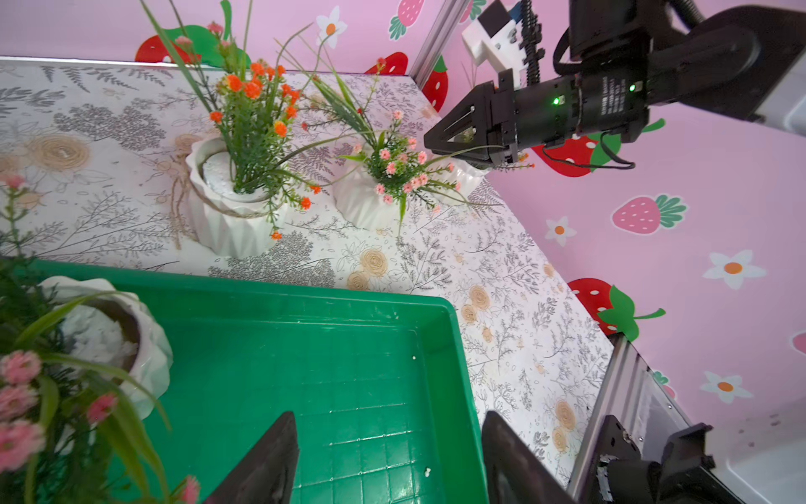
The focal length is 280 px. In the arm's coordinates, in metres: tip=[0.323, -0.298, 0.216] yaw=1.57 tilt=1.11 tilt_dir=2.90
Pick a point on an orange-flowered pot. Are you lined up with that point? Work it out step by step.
Orange-flowered pot: pixel (226, 226)
Where the gripper would land if lowered vertically: (294, 445)
Gap right in the picture ≈ -0.098 m
Gap up in the picture ≈ 0.153 m
Picture right, in the arm's axes = (cos(yaw), sin(yaw)) = (cos(1.57), sin(1.57)) = (0.001, 1.000)
Picture up, in the arm's axes = (-sin(yaw), cos(yaw)) = (-1.000, 0.001)
Move = gap right × picture right + gap up × picture up = -0.098 × (0.001, 1.000) + 0.153 × (-1.000, 0.001) = (-0.153, -0.098) m
Target = tip + move = (0.323, -0.298) + (-0.153, -0.098) = (0.170, -0.396) m
Length of the move = √((-0.153)² + (-0.098)²) = 0.182 m
Lined up (within 0.02 m)? 0.182 ≥ 0.02, so no
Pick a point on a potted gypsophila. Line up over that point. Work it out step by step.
Potted gypsophila: pixel (150, 355)
Where the gripper would land if lowered vertically: (294, 445)
Gap right in the picture ≈ -0.107 m
Gap up in the picture ≈ 0.041 m
Picture right, in the arm's axes = (cos(yaw), sin(yaw)) = (cos(1.57), sin(1.57)) = (0.001, 1.000)
Picture up, in the arm's axes = (-sin(yaw), cos(yaw)) = (-1.000, 0.001)
Move = gap right × picture right + gap up × picture up = -0.107 × (0.001, 1.000) + 0.041 × (-1.000, 0.001) = (-0.041, -0.107) m
Target = tip + move = (0.323, -0.298) + (-0.041, -0.107) = (0.282, -0.405) m
Length of the move = √((-0.041)² + (-0.107)²) = 0.115 m
Lined up to begin with (within 0.02 m)? 0.115 ≥ 0.02, so no
